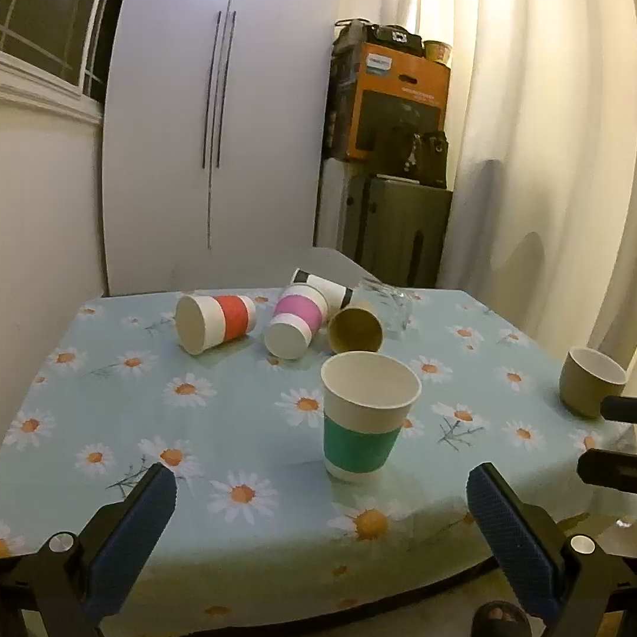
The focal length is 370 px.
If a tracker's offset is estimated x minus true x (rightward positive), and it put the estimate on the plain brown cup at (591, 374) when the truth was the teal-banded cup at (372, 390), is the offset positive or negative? positive
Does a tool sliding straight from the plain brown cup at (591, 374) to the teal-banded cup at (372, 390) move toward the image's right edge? no
